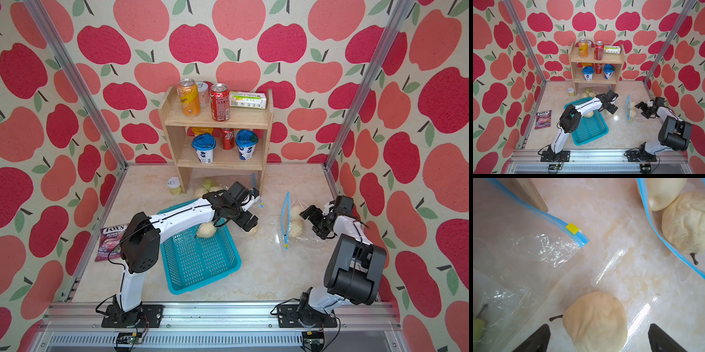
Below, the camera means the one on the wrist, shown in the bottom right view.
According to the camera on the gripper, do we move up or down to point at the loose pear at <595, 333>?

Down.

